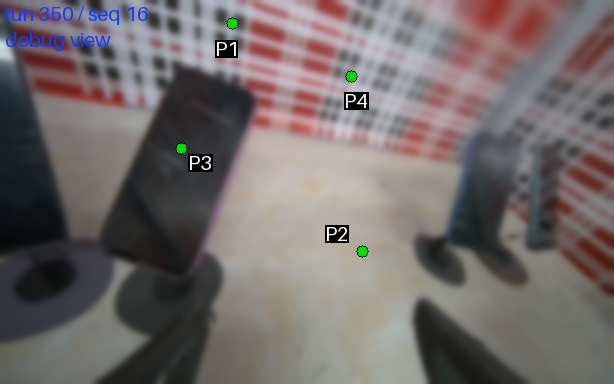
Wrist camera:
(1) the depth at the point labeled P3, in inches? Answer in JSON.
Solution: {"value_in": 6.6}
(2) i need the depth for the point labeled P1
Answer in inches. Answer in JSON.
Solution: {"value_in": 16.1}
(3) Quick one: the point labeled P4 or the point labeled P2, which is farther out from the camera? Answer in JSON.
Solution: {"value": "point labeled P4"}
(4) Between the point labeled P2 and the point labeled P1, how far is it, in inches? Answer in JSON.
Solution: {"value_in": 17.7}
